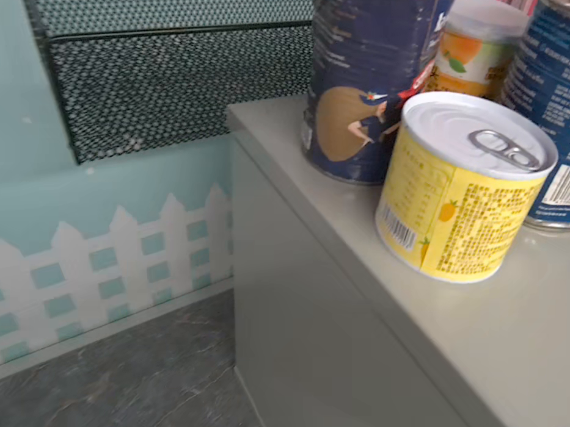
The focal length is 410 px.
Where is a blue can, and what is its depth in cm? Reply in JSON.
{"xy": [383, 0], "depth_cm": 19.6}
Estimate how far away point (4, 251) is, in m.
0.45
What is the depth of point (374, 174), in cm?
25.6
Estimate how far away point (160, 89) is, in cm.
27.3
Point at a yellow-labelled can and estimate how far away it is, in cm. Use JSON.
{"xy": [473, 163], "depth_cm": 17.5}
